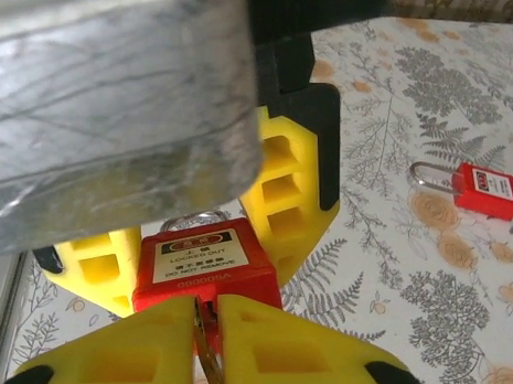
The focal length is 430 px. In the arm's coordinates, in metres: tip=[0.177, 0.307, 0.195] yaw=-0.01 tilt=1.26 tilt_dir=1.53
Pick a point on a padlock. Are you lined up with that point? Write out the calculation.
Padlock: at (487, 191)
Going straight down, the gripper lands: below the picture
Error right in the picture ≈ 0.255 m
Error up in the picture ≈ 0.193 m
Picture right, in the arm's axes = (cos(yaw), sin(yaw)) = (cos(-0.01), sin(-0.01)) = (1.000, -0.010)
Picture up, in the arm's axes = (-sin(yaw), cos(yaw)) = (0.010, 1.000)
Move = error right × picture right + error up × picture up = 0.255 × (1.000, -0.010) + 0.193 × (0.010, 1.000) = (0.257, 0.190) m
New position = tip + move = (0.177, 0.307) + (0.257, 0.190) = (0.434, 0.497) m
Distance to move = √(0.257² + 0.190²) = 0.320 m
Lined up (within 0.02 m)? 0.320 ≥ 0.02, so no
